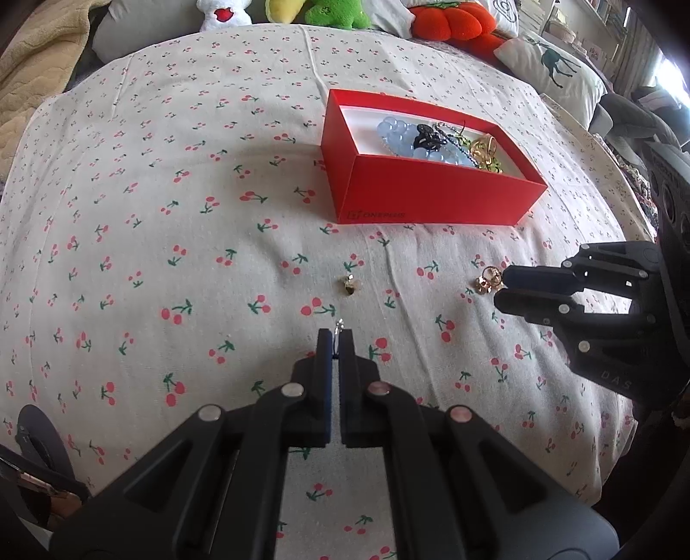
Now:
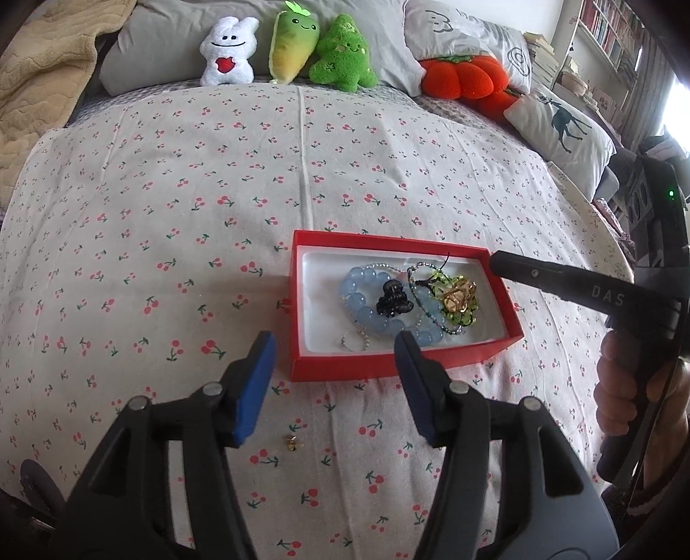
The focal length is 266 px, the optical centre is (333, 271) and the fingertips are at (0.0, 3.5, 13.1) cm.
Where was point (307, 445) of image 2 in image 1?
[366, 287]
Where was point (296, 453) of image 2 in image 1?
[355, 297]
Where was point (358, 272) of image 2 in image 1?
[392, 121]
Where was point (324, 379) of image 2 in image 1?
[374, 214]
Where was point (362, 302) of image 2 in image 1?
[401, 139]
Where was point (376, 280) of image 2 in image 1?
[407, 131]
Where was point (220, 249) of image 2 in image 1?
[250, 129]
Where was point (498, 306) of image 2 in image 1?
[517, 167]
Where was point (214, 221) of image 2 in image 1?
[240, 112]
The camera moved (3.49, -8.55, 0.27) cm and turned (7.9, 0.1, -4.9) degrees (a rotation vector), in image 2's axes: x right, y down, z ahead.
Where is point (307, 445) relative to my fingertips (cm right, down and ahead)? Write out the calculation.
Same point in image 1: (366, 287)
Lens distortion: too large to triangulate
Estimated depth ≈ 14.9 cm
Right of the camera ≈ -1.7 cm
Down from the camera ≈ 11.6 cm
From the fingertips = (right, down, depth) - fingertips = (-1.7, 11.6, 14.9) - (0.0, 3.5, 13.1) = (-1.7, 8.1, 1.8) cm
Between the fingers? no
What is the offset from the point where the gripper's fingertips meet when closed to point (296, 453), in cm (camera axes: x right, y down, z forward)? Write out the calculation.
Same point in image 1: (355, 297)
Lens distortion: too large to triangulate
Estimated depth ≈ 14.4 cm
Right of the camera ≈ -2.5 cm
Down from the camera ≈ 12.0 cm
From the fingertips = (right, down, depth) - fingertips = (-2.5, 12.0, 14.4) - (0.0, 3.5, 13.1) = (-2.5, 8.5, 1.3) cm
Between the fingers? no
